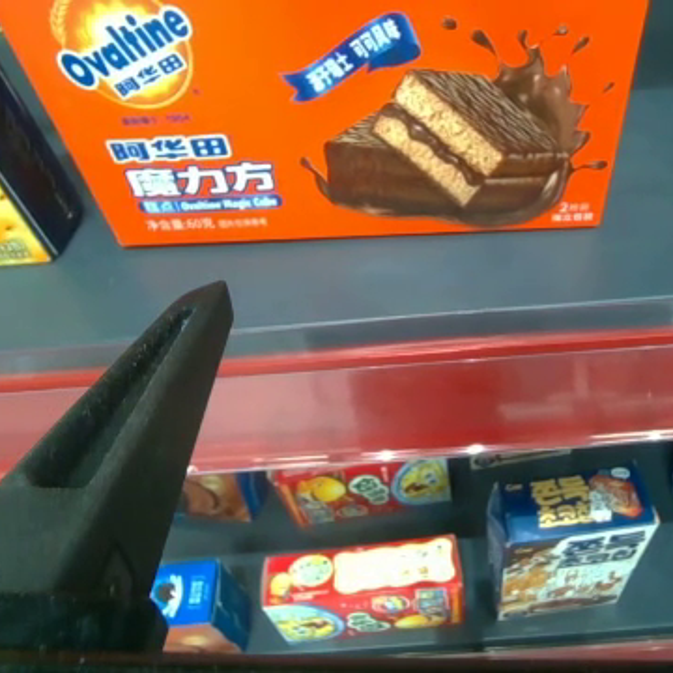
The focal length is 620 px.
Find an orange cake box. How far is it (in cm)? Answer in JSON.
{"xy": [372, 587], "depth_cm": 42.3}
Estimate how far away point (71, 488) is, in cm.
7.9
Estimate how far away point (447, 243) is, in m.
0.205
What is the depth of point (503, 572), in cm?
41.1
